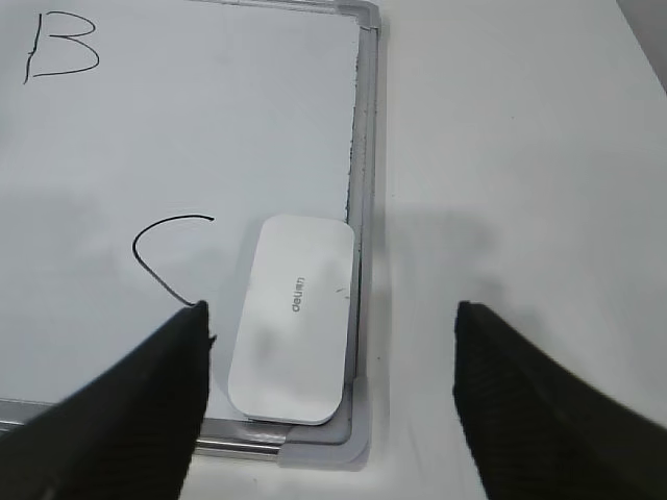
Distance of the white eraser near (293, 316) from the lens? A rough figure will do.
Along the camera's viewing axis, the white eraser near (293, 316) is 29 cm out.

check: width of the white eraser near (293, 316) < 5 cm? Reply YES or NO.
NO

